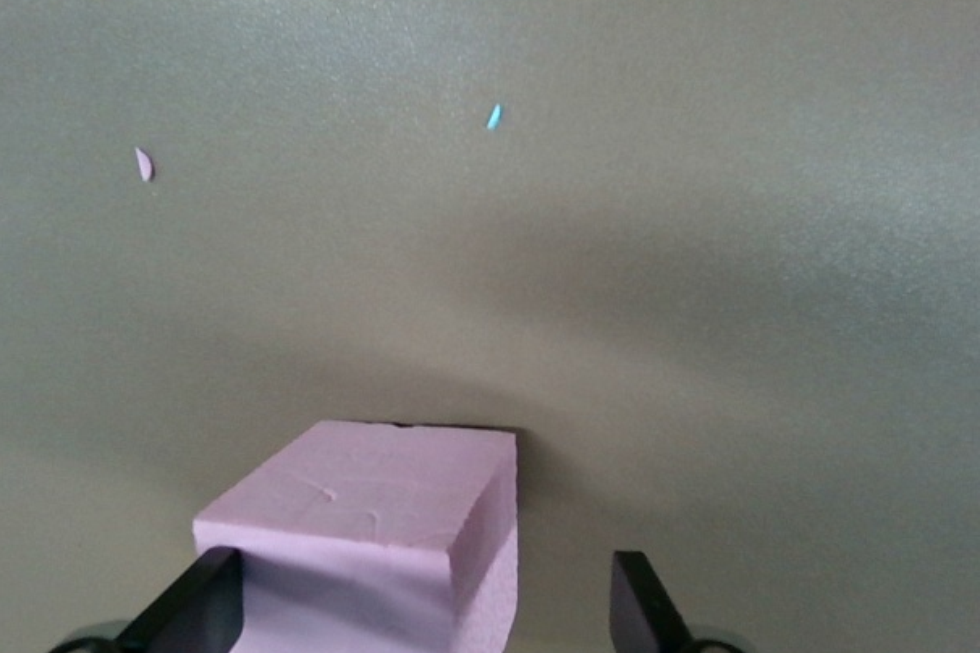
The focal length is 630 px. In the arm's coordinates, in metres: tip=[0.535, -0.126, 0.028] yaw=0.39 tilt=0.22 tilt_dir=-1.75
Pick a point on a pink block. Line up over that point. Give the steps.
Pink block: at (371, 514)
Spot straight below the gripper: (428, 581)
Error right in the picture ≈ -0.009 m
Error up in the picture ≈ 0.028 m
Picture right, in the arm's axes = (cos(yaw), sin(yaw)) = (cos(0.39), sin(0.39)) = (0.925, 0.380)
Picture up, in the arm's axes = (-sin(yaw), cos(yaw)) = (-0.380, 0.925)
Move = error right * picture right + error up * picture up = -0.009 * (0.925, 0.380) + 0.028 * (-0.380, 0.925) = (-0.019, 0.022) m
Target = tip + move = (0.535, -0.126) + (-0.019, 0.022) = (0.516, -0.104) m
Distance to move = sqrt((-0.019)^2 + 0.022^2) = 0.029 m
Lined up to begin with (within 0.02 m)? 0.029 >= 0.02, so no
